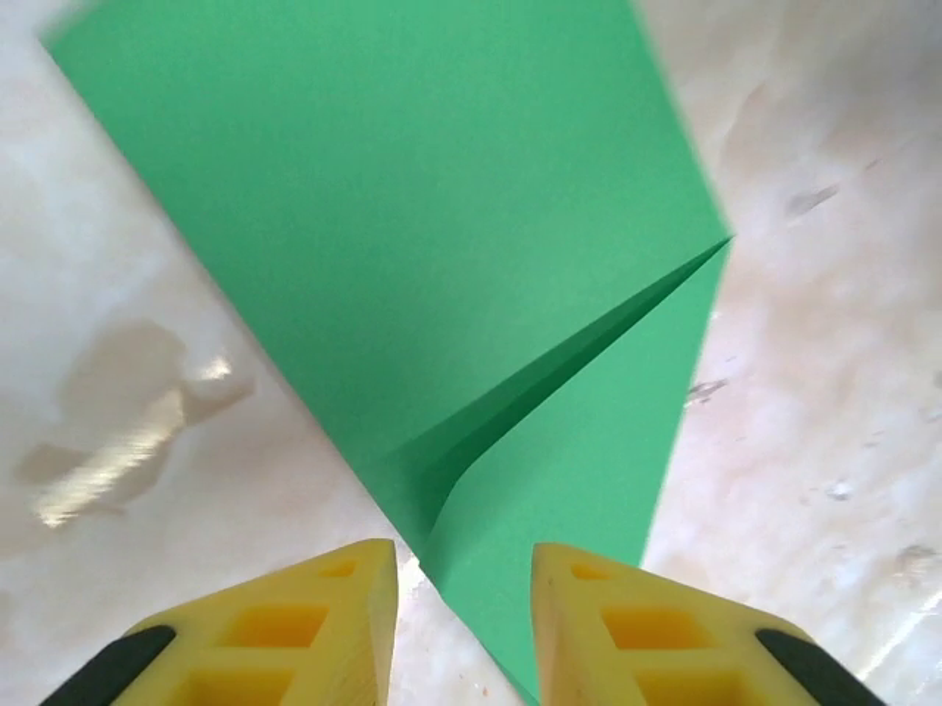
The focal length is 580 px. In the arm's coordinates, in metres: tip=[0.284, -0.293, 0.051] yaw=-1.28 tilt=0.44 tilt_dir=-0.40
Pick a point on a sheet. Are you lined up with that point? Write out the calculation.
Sheet: pixel (442, 219)
Where the gripper would land: (418, 492)
Error right in the image ≈ 0.004 m
Error up in the image ≈ 0.059 m
Image right, in the arm's axes = (cos(yaw), sin(yaw)) = (cos(-1.28), sin(-1.28)) = (0.287, -0.958)
Image up, in the arm's axes = (-sin(yaw), cos(yaw)) = (0.958, 0.287)
Move = error right × image right + error up × image up = 0.004 × (0.287, -0.958) + 0.059 × (0.958, 0.287) = (0.058, 0.013) m
Goal = tip + move = (0.284, -0.293) + (0.058, 0.013) = (0.342, -0.280) m
Length of the move = √(0.058² + 0.013²) = 0.059 m
Lined up (within 0.02 m)? 0.059 ≥ 0.02, so no
